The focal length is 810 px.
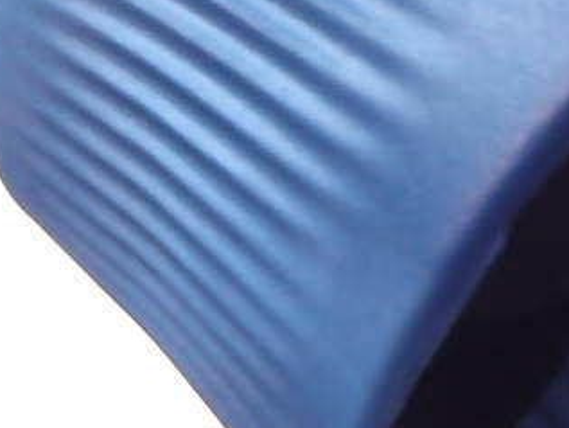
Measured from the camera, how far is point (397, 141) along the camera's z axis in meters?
0.08

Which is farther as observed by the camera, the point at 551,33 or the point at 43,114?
the point at 43,114

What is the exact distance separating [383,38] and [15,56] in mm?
62

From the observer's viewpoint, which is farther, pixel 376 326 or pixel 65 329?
pixel 65 329

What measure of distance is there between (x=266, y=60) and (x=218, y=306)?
33 millimetres

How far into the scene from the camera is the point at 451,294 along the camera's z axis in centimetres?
8.2

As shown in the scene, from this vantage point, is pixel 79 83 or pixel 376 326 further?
pixel 79 83

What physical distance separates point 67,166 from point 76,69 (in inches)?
0.63

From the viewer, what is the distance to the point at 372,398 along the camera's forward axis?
0.09 m

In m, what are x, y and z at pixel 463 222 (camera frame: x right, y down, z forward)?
(0.017, 0.001, 0.079)

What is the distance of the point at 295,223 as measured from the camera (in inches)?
3.69

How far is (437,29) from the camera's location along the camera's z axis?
82mm

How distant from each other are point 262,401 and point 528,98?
51 millimetres

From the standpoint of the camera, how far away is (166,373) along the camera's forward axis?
0.25 m

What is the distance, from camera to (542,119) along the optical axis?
75 mm

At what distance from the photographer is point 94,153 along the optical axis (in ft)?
0.38

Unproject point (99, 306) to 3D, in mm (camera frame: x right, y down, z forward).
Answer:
(-70, 35, 305)

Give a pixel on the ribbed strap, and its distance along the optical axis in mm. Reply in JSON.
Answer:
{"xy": [354, 198], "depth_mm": 88}
